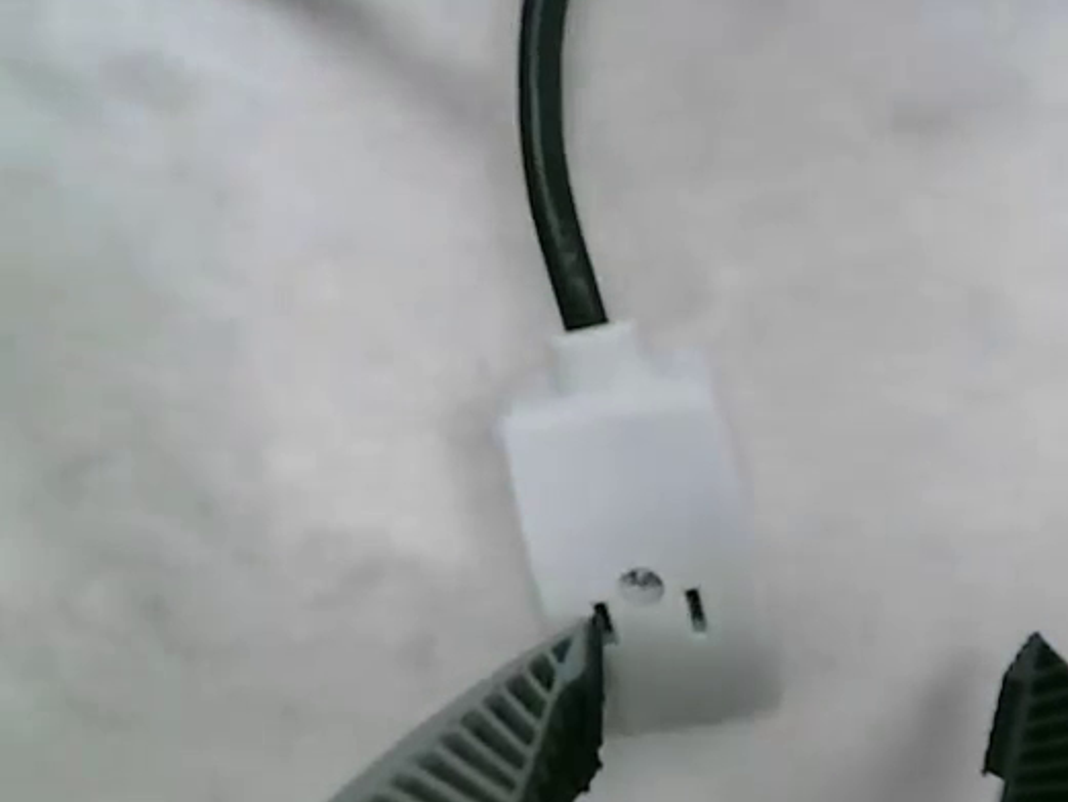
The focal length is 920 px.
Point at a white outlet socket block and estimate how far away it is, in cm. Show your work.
Pixel: (630, 501)
Edges: (528, 551), (745, 505)
Span in pixels = √((745 - 528)² + (551 - 505)²) = 222 px
Actual span ≈ 3.1 cm
Distance = focal length · actual span / span in pixels = 920 · 3.1 / 222 = 12.8 cm
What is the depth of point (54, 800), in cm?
15.5
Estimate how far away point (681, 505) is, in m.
0.129
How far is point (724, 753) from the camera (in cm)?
15.1
